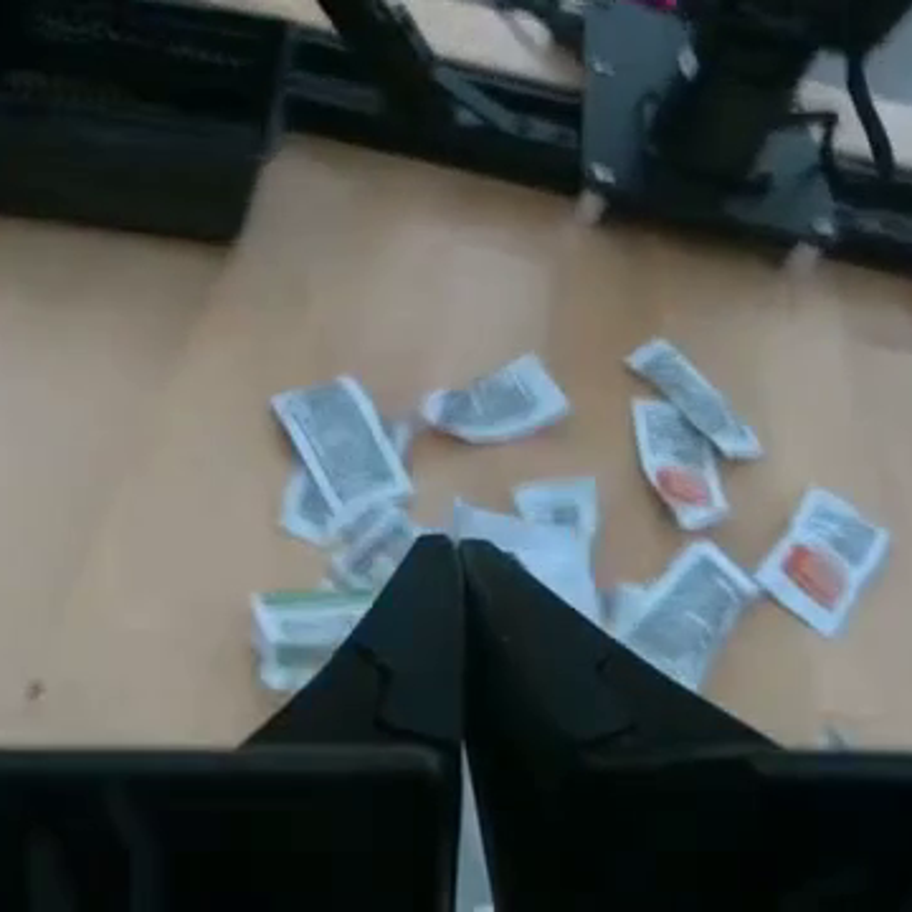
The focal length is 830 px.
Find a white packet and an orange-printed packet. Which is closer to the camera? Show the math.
White packet: at (662, 366), depth ≈ 34.2 cm
Orange-printed packet: at (819, 568), depth ≈ 28.8 cm
Comparison: 28.8 < 34.2
Closer to the camera: orange-printed packet
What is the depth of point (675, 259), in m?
0.395
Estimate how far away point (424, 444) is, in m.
0.301
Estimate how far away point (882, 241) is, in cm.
40.0
